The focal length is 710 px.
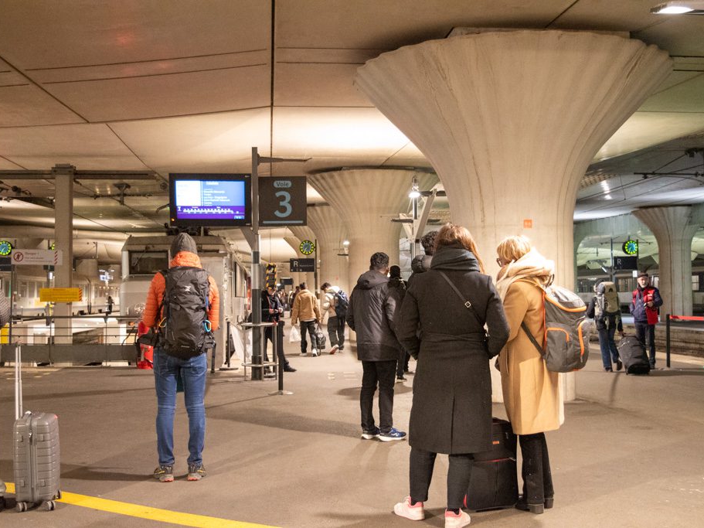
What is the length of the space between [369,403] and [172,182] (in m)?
6.00

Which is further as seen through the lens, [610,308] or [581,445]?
[610,308]

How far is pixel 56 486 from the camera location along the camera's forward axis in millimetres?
4926

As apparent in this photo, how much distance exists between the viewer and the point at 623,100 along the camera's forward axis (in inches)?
361

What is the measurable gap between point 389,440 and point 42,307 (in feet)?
119

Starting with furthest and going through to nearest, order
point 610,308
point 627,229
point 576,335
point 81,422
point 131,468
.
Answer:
point 627,229, point 610,308, point 81,422, point 131,468, point 576,335

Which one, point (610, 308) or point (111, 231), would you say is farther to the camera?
point (111, 231)

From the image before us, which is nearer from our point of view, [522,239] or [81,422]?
[522,239]

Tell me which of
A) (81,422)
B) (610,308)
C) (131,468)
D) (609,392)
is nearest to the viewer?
(131,468)

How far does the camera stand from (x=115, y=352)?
14.2 meters

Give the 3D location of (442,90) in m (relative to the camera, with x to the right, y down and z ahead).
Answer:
(1.12, -2.16, 8.86)

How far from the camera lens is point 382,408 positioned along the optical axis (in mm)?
6989

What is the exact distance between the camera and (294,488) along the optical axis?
533 cm

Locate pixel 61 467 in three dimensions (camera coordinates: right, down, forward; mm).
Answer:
(-2505, 1752, 6148)

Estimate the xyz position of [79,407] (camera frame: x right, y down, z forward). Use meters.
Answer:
(-3.57, 1.87, 9.32)

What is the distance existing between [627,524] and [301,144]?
1238cm

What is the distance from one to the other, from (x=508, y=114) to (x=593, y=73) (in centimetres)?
109

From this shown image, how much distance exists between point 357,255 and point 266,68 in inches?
438

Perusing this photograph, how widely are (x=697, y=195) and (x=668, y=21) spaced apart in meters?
19.8

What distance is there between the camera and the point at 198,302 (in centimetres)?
551

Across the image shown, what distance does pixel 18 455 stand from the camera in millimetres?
4754

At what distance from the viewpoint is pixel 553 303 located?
14.9ft

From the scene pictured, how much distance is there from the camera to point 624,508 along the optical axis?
4.74 m
